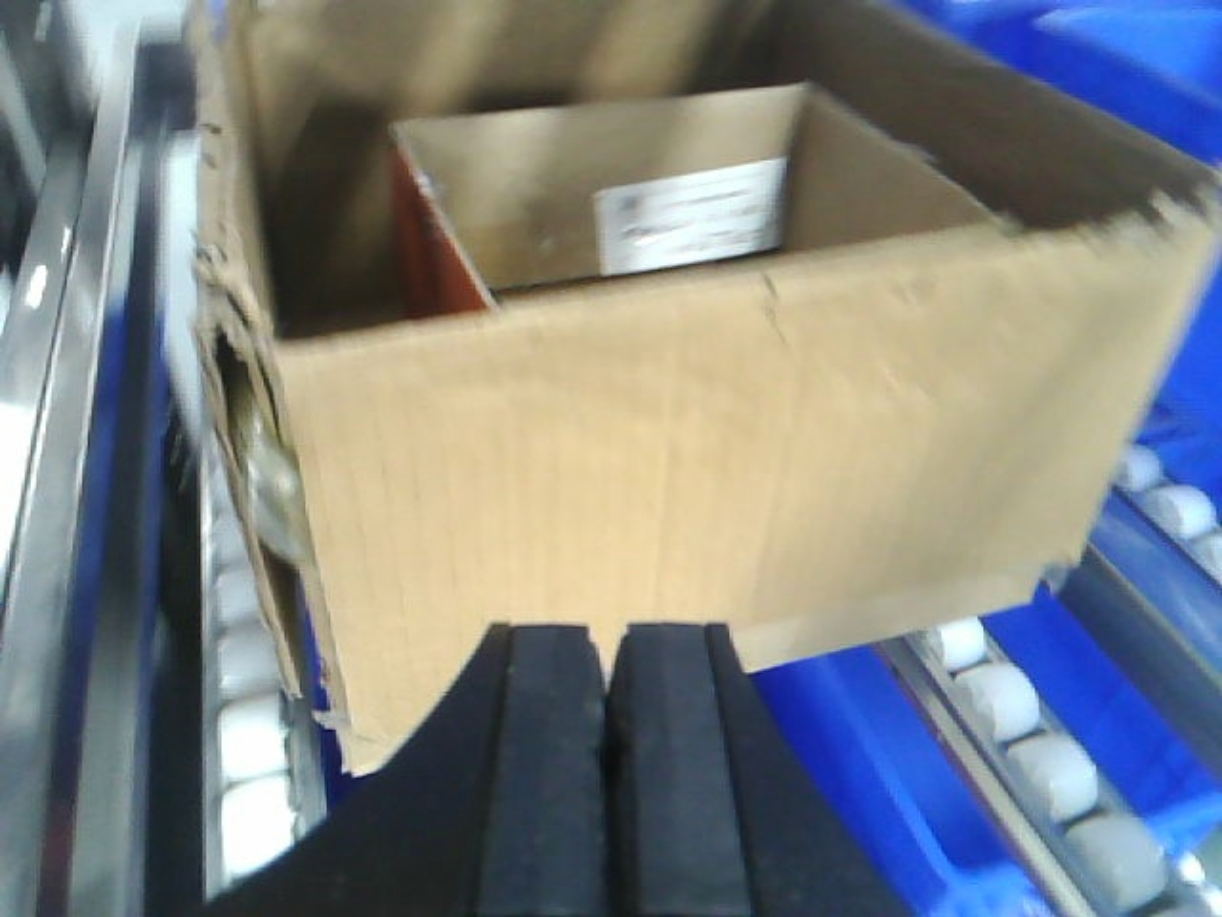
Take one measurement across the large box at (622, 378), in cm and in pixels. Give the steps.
Physical size ≈ 30.1 cm
Opposite edges: (206, 389), (1164, 364)
Size in the image = sqrt((1164 - 206)^2 + (389 - 364)^2) = 958 px
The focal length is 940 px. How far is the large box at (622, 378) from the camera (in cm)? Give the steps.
Depth = focal length * physical size / size in the image = 940 * 30.1 / 958 = 29.5 cm
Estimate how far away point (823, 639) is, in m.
0.357
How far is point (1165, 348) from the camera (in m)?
0.317
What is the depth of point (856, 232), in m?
0.457
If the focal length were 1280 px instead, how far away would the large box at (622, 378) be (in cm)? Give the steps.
Depth = focal length * physical size / size in the image = 1280 * 30.1 / 958 = 40.2 cm
